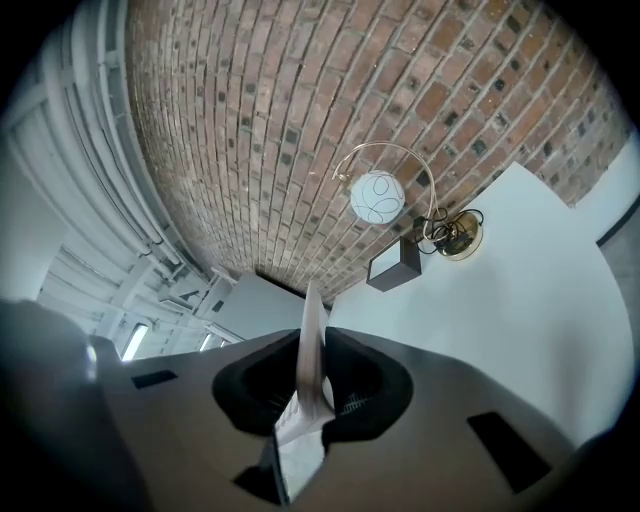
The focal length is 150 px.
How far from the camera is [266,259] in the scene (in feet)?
3.58

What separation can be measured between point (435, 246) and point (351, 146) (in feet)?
1.30

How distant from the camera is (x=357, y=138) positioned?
13.91 inches

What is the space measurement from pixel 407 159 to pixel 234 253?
1.34 m

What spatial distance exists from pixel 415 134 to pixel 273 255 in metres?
0.96

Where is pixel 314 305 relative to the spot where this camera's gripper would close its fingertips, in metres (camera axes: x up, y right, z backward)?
(0.009, 0.004, -0.018)

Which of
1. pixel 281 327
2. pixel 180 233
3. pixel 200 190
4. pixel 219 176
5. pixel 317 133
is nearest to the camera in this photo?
pixel 317 133

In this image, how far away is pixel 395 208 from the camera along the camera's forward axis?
12.57 inches

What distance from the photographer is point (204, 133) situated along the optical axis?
17.28 inches

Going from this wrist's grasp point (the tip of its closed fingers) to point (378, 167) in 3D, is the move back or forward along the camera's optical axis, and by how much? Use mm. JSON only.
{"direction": "forward", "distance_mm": 291}

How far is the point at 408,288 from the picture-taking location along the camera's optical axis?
0.48 metres

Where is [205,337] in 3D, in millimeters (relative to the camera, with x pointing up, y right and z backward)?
(-2181, -2926, -3103)

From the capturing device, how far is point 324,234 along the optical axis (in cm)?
69.3

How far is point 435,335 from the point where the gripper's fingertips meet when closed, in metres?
0.40

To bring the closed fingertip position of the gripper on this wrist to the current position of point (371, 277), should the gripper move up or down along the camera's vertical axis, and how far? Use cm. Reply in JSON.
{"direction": "down", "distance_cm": 4.8}

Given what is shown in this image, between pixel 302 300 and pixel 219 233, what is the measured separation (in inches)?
33.82

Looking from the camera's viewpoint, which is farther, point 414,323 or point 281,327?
point 281,327

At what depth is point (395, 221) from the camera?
516mm

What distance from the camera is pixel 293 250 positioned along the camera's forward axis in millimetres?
882

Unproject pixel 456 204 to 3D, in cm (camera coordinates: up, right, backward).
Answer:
(15.8, 44.5, -37.5)

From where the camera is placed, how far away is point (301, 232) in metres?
0.73

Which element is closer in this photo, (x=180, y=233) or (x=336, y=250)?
(x=336, y=250)

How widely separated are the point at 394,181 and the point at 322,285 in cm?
91.0

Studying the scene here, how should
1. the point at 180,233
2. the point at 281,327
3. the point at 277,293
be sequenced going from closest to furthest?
1. the point at 281,327
2. the point at 277,293
3. the point at 180,233

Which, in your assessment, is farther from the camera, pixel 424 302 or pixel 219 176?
pixel 219 176

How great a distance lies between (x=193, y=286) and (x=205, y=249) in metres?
1.18

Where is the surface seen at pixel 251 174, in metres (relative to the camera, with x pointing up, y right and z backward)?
(0.327, -0.275, -0.555)
